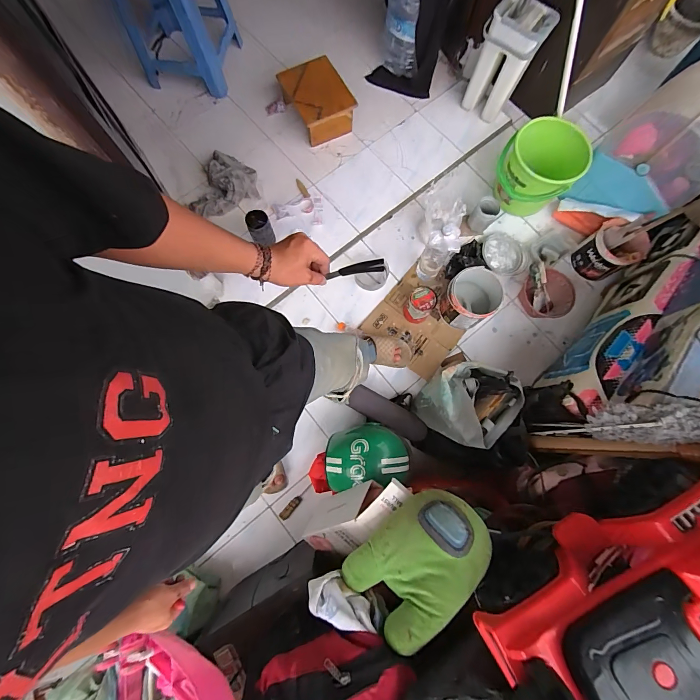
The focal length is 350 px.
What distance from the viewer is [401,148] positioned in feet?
4.953

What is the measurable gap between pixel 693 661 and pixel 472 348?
94.8 cm

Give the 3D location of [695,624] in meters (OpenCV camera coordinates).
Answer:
(0.550, 0.436, 0.552)

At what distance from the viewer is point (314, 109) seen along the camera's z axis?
1383 mm

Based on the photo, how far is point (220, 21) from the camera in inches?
63.88

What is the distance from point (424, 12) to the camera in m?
1.371

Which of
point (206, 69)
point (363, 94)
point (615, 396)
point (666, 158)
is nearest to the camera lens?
point (615, 396)

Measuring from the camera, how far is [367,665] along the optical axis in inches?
25.95

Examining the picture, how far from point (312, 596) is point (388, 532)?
20.9 cm

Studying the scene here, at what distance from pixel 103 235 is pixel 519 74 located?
173.5 centimetres

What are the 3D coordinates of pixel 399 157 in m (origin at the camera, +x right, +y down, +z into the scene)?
(0.214, -0.828, 1.496)

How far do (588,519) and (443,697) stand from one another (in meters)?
0.447

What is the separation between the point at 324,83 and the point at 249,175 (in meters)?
0.502

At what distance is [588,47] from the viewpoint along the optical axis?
1292mm

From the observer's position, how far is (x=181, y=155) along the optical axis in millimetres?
1544

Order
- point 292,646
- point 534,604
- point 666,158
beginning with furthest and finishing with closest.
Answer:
1. point 666,158
2. point 292,646
3. point 534,604

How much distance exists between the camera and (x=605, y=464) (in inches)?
34.28

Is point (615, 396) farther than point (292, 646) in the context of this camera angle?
Yes

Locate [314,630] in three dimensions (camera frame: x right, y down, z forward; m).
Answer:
(-0.076, 0.589, 0.729)

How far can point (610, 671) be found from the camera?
52.7 centimetres

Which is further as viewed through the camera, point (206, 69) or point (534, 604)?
point (206, 69)

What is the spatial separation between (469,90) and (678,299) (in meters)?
1.211

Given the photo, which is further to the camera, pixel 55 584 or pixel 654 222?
pixel 654 222
